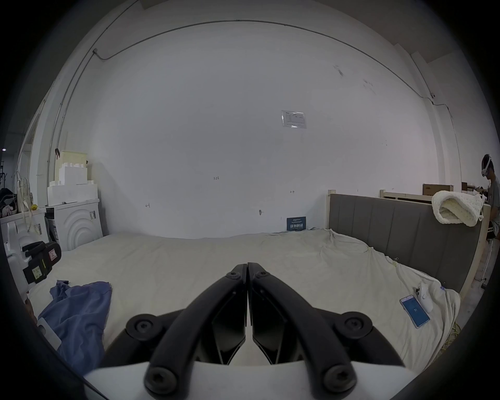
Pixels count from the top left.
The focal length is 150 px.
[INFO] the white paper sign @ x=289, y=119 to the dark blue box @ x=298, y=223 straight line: 0.914 metres
